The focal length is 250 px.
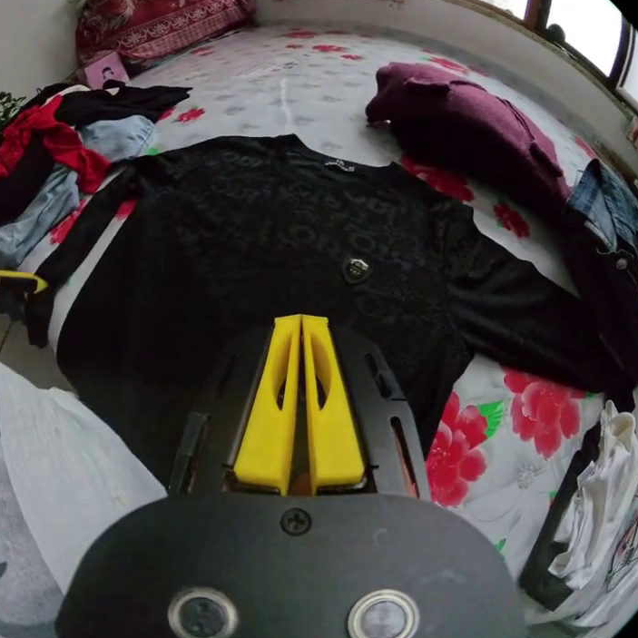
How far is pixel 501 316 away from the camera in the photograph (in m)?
0.342

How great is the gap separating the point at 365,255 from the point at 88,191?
683 millimetres

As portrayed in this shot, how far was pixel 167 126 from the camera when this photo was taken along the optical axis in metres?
0.524

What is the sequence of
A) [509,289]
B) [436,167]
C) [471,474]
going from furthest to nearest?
[436,167] > [509,289] > [471,474]

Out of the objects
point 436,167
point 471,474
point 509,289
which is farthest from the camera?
point 436,167

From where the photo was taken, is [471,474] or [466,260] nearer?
[471,474]

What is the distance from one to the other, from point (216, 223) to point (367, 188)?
0.870 feet

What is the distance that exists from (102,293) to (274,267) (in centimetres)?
30.1

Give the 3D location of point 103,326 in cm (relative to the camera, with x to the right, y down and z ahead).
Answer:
(-33.8, 1.0, 30.8)

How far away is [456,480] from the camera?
0.265 metres

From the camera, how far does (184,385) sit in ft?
0.950

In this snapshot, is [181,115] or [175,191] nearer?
[175,191]

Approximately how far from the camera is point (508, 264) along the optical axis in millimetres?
374

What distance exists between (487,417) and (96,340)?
590 mm

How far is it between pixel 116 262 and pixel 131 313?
11.6 cm

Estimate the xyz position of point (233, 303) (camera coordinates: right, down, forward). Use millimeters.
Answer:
(-114, -21, 327)

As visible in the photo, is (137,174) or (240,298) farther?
(137,174)

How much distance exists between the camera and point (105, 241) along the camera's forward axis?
14.61 inches

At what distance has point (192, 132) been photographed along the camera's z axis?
49.9cm

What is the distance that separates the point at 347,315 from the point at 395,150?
0.404 m

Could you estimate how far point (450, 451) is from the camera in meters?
0.279

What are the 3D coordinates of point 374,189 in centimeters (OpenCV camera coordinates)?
(10.2, -22.7, 41.4)

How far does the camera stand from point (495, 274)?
1.199ft
